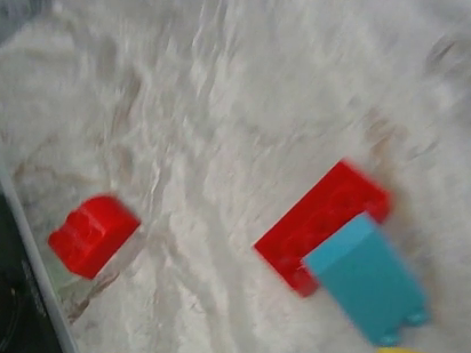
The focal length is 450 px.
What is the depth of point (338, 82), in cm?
26.8
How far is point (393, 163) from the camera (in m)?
0.24
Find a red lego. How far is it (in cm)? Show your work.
Pixel: (321, 223)
Endpoints: (278, 273), (370, 181)
Size in pixels = √((370 - 278)² + (273 - 181)²) = 130 px
Physical size ≈ 6.3 cm
Depth = focal length × physical size / size in pixels = 450 × 6.3 / 130 = 21.8 cm
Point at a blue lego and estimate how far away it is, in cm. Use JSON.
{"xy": [365, 277], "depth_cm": 18.3}
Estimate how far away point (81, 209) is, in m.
0.27
